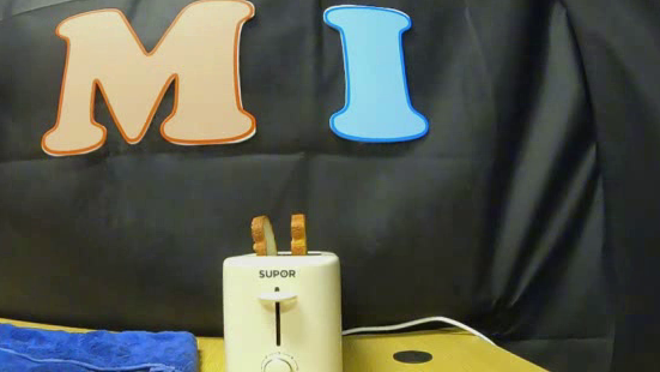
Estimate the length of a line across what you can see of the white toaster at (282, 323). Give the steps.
Actual span ~ 12.7 cm
Edges: (223, 325), (340, 322)
Span in pixels = sqrt((340 - 223)**2 + (325 - 322)**2) = 117 px
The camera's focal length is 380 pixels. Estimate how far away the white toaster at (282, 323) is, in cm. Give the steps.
Distance from the camera = focal length * actual span / span in pixels = 380 * 12.7 / 117 = 41.2 cm
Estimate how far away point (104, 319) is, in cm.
64.0
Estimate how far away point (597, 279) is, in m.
0.56
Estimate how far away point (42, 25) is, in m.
0.54
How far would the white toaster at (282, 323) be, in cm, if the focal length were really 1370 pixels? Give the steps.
Distance from the camera = focal length * actual span / span in pixels = 1370 * 12.7 / 117 = 148.7 cm
